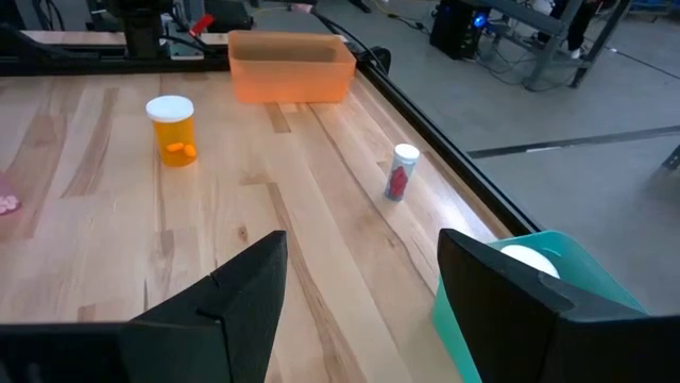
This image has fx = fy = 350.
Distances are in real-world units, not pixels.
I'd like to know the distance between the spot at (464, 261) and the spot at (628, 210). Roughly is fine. around 2.32 m
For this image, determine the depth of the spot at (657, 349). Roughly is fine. around 0.04 m
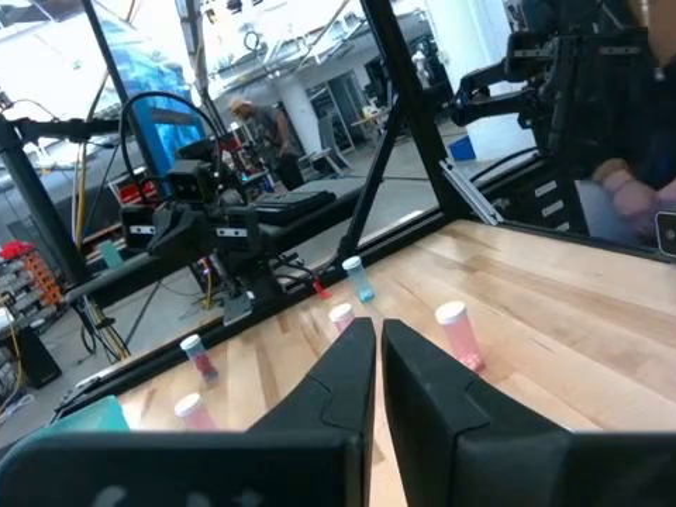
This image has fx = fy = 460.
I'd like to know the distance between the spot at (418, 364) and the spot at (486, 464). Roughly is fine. around 0.03 m
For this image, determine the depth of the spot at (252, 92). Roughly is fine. around 3.97 m
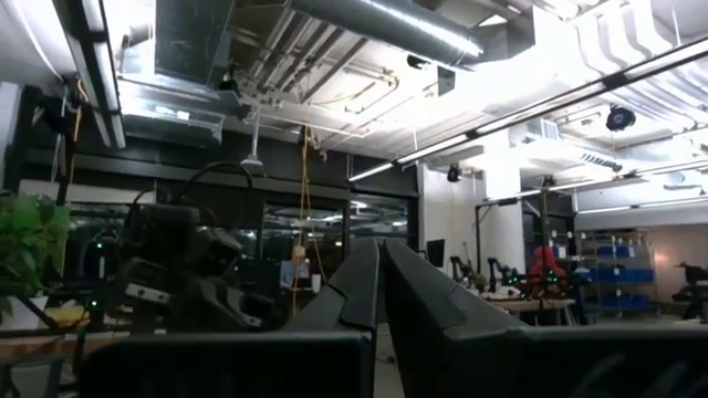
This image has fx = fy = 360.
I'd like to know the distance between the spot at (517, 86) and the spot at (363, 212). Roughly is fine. around 2.72 m
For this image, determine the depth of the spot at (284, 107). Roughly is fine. around 4.31 m
